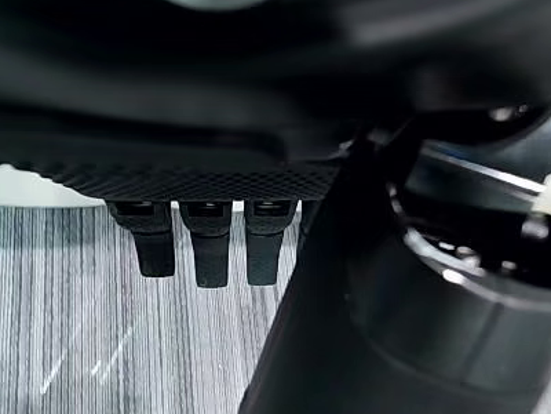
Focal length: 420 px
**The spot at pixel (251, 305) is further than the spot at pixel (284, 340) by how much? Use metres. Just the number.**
0.550

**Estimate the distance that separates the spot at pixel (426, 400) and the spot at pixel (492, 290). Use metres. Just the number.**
0.020

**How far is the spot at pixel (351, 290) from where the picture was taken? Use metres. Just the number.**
0.067

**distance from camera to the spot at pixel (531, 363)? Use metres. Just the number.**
0.059

